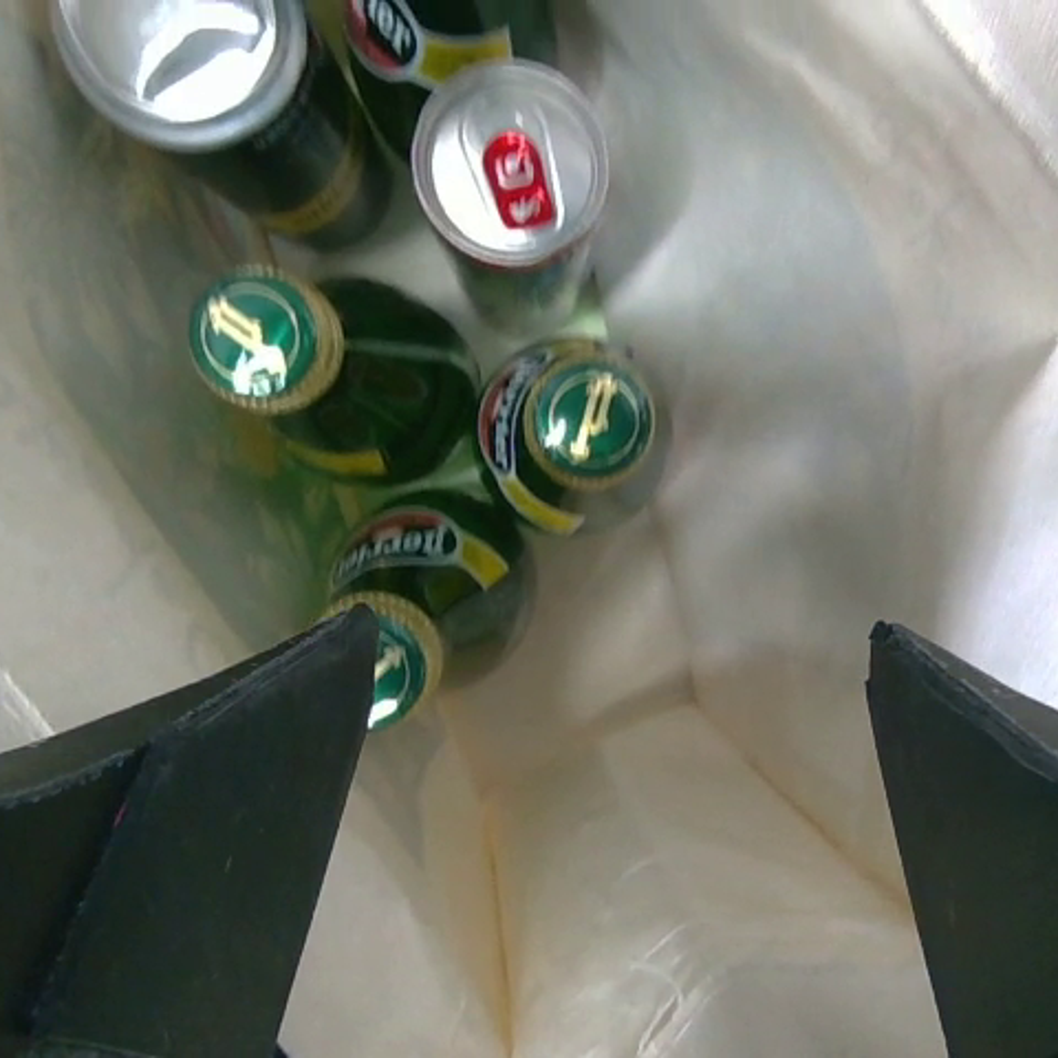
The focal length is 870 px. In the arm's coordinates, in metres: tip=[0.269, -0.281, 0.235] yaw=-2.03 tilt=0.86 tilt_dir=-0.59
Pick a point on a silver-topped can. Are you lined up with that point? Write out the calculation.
Silver-topped can: pixel (184, 56)
Where the gripper would land if lowered straight down: (567, 557)
Gap right in the image ≈ -0.096 m
Gap up in the image ≈ 0.127 m
Image right, in the arm's axes = (cos(yaw), sin(yaw)) = (cos(-2.03), sin(-2.03)) = (-0.443, -0.896)
Image up, in the arm's axes = (-sin(yaw), cos(yaw)) = (0.896, -0.443)
Move = gap right × image right + gap up × image up = -0.096 × (-0.443, -0.896) + 0.127 × (0.896, -0.443) = (0.156, 0.030) m
Target = tip + move = (0.269, -0.281) + (0.156, 0.030) = (0.425, -0.251) m
Distance to move = √(0.156² + 0.030²) = 0.159 m
Lined up (within 0.02 m)? 0.159 ≥ 0.02, so no
